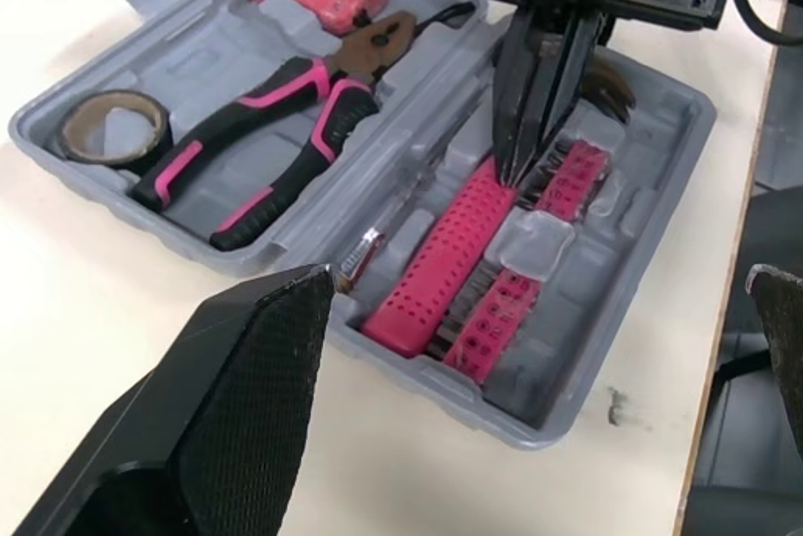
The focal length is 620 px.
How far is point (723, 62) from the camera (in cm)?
35.6
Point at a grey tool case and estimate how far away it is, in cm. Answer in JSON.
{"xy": [210, 44], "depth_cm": 28.8}
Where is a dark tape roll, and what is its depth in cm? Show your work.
Pixel: (89, 114)
Endpoints: (66, 118), (171, 139)
Span in the image = √((171 - 66)² + (139 - 118)²) = 107 px
Actual span ≈ 4.3 cm
Distance = focal length × actual span / span in the image = 620 × 4.3 / 107 = 24.9 cm
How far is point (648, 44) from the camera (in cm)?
35.3
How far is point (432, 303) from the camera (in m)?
0.23
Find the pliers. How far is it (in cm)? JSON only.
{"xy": [340, 76], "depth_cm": 28.6}
